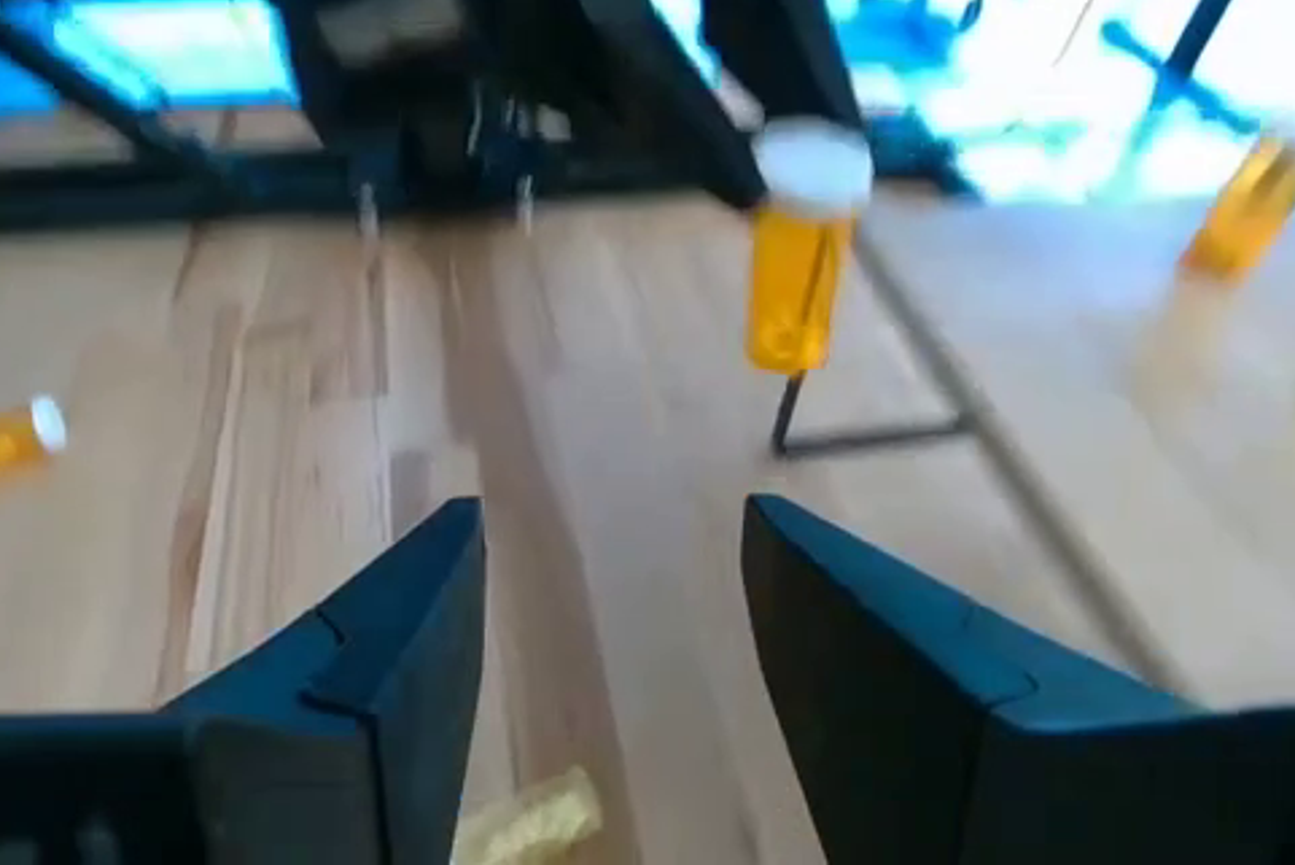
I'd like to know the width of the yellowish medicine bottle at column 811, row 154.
roughly 0.022 m

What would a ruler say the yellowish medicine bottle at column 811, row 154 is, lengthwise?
roughly 0.065 m

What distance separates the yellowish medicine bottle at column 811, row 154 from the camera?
roughly 0.204 m

